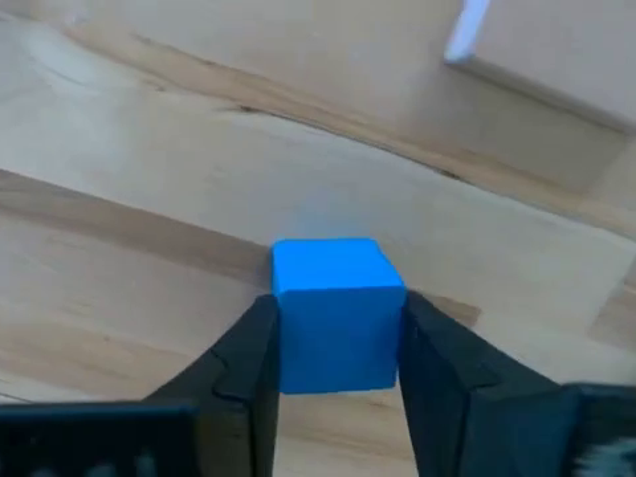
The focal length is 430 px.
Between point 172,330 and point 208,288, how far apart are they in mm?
19

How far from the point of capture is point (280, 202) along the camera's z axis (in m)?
0.122

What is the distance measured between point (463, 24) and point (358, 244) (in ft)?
0.200

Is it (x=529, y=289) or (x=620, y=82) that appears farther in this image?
(x=529, y=289)

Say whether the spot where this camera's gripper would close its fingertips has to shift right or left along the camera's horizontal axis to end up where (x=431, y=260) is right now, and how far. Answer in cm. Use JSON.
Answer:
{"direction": "right", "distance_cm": 3.0}

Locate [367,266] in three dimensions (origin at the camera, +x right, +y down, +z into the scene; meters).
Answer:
(0.012, 0.007, 0.109)

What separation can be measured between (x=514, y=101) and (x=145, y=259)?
11.2 centimetres

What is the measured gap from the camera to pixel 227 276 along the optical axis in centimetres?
12.9

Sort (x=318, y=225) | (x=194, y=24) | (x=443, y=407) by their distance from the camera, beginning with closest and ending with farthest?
1. (x=443, y=407)
2. (x=194, y=24)
3. (x=318, y=225)

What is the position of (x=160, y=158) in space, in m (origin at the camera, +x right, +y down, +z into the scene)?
(-0.042, -0.022, 0.114)

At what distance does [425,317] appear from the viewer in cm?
9.1

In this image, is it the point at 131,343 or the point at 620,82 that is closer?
the point at 620,82

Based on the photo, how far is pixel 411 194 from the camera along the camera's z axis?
0.410 feet

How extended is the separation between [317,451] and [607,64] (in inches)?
5.79

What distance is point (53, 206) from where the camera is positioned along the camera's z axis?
11.5cm

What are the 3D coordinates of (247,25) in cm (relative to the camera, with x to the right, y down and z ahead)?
(-1.7, -5.2, 10.4)

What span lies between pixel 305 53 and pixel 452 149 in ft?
0.156

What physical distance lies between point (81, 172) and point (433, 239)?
102mm

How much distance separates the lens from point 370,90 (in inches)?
4.46

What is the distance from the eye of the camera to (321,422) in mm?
153

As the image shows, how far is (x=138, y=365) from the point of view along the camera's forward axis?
0.137 meters

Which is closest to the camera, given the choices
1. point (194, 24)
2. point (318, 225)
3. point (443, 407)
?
point (443, 407)

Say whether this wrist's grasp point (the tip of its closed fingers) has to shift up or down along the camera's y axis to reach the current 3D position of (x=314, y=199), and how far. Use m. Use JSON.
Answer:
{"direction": "up", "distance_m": 0.030}

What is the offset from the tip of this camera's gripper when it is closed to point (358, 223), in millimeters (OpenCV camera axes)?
(8, -23, 17)

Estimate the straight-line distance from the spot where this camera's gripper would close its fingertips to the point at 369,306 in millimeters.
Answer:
13

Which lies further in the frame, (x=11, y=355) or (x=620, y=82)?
(x=11, y=355)

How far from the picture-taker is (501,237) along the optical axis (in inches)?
5.24
